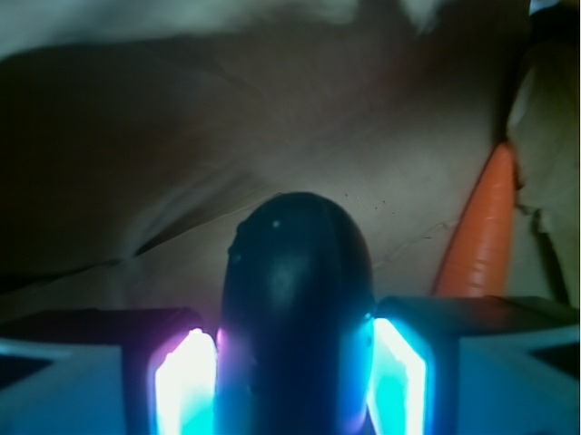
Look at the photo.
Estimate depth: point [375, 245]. 14.8 cm
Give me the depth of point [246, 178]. 14.6 cm
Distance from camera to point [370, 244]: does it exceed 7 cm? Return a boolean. True
